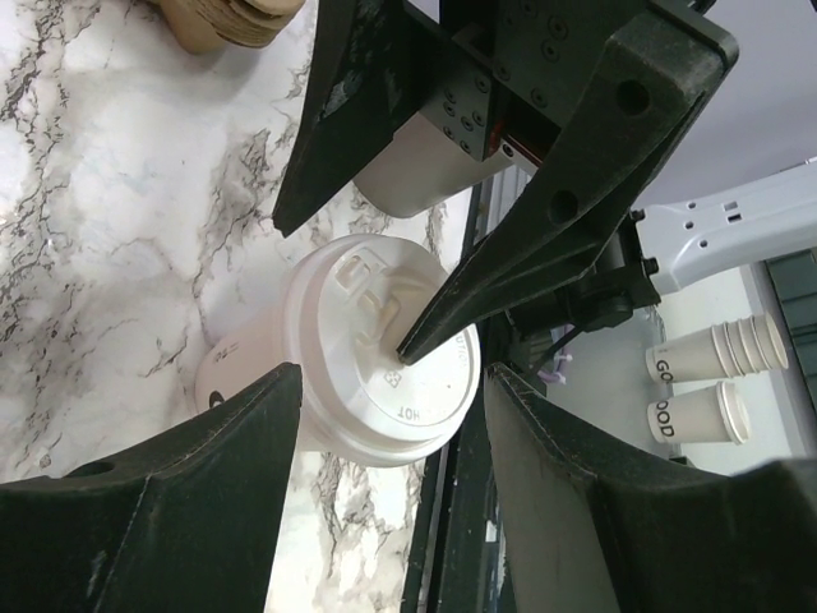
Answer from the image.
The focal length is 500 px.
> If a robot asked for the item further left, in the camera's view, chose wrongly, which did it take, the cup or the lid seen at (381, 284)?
The cup
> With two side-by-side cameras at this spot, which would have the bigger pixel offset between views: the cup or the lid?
The lid
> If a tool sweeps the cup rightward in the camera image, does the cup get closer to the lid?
No
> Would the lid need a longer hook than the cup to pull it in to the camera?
No
